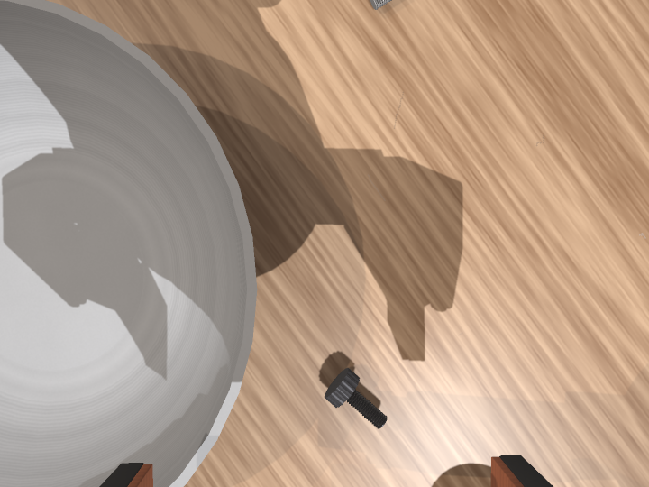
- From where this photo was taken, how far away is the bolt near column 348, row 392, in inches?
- Approximately 6.3 inches
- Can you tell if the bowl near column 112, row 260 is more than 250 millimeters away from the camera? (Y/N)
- N
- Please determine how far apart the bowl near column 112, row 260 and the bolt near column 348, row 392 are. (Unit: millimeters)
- Approximately 105 millimeters
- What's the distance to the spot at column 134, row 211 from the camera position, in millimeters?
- Approximately 173 millimeters
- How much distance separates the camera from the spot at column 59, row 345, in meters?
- Approximately 0.175 meters
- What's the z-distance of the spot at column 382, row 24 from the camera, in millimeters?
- Approximately 173 millimeters
